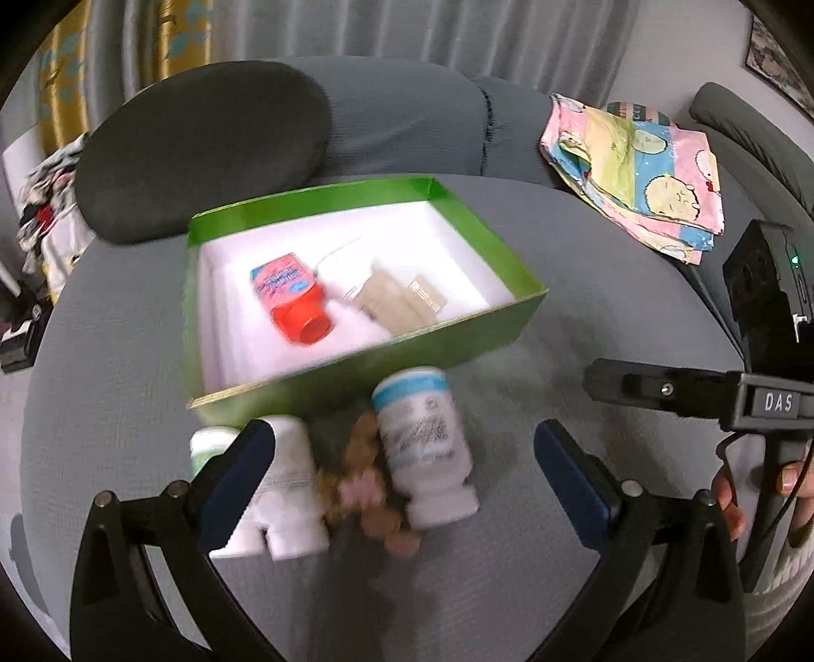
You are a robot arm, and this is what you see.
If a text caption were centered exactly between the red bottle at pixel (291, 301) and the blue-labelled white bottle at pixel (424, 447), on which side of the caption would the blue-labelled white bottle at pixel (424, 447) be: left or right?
Right
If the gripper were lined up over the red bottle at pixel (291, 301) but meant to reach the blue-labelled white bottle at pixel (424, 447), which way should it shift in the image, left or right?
Right
